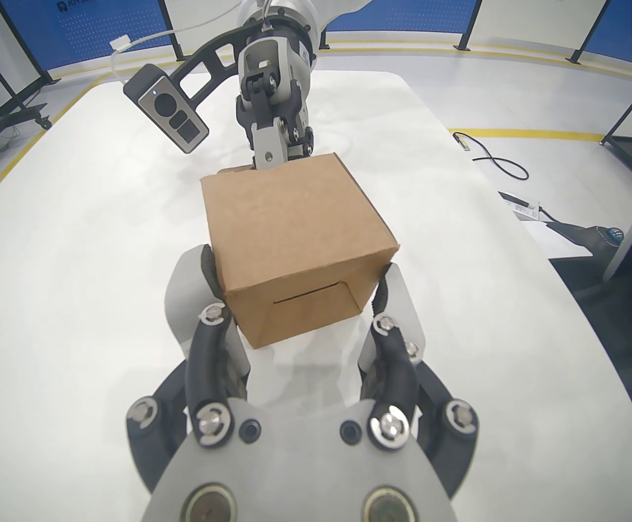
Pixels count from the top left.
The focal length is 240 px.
Camera distance of the carton at pixel (287, 222) (centimeters)? Round it. Leave out the unit.
=> 11
Need to know the nearer one: the spot at (103, 465) or the spot at (398, 89).
=> spot at (103, 465)
The spot at (521, 218) is it farther from camera than the spot at (282, 454)? Return a boolean.
=> true
Between the spot at (429, 201) and the carton at pixel (287, 222), how far is it (centimeters)? Round it. Leave out the unit.
=> 20
Between the spot at (103, 465) and the spot at (312, 39), what's the distance (centimeters)? Round it. Leave out the unit.
=> 35
